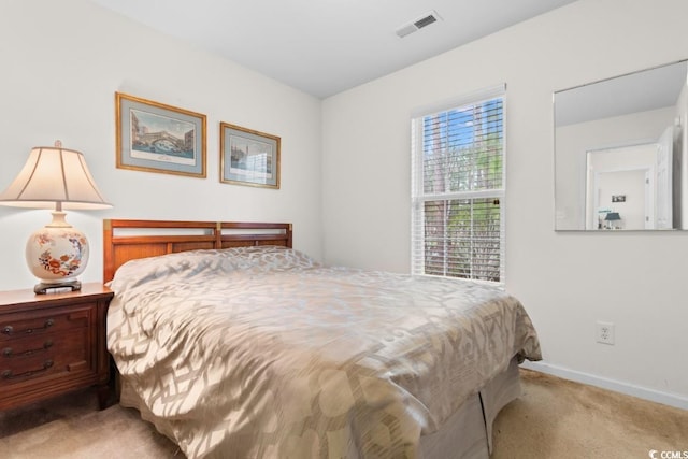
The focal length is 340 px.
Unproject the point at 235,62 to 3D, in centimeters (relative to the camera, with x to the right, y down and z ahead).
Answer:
(-93, -144, 298)

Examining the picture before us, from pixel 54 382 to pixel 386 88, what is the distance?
3.16 metres

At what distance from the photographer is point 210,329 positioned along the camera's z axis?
125 centimetres

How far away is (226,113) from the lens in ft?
9.62

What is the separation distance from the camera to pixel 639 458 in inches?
57.8

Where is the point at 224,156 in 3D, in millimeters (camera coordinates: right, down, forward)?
(-1015, -619, 2914)

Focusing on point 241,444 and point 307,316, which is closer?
point 241,444

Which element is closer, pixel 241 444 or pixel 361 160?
pixel 241 444

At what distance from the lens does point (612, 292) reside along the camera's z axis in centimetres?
211

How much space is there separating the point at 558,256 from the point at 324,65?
240 centimetres

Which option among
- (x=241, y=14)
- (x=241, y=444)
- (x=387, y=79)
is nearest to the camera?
(x=241, y=444)

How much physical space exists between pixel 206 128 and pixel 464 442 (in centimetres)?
270

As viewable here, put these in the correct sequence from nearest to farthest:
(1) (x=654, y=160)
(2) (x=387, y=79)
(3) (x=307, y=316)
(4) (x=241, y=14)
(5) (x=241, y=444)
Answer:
(5) (x=241, y=444) → (3) (x=307, y=316) → (1) (x=654, y=160) → (4) (x=241, y=14) → (2) (x=387, y=79)

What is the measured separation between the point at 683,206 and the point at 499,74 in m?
1.41

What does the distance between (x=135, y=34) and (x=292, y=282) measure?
6.72 feet

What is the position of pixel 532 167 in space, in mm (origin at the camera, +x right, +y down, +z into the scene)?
(1320, -436, 2406)

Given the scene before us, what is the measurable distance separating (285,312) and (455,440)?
30.6 inches

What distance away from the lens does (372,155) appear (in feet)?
11.0

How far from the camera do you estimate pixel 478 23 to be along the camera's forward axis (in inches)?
95.3

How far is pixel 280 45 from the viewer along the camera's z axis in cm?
271

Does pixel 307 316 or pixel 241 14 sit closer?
pixel 307 316

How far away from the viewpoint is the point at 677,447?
1.53 metres

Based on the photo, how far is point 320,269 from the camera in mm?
2754
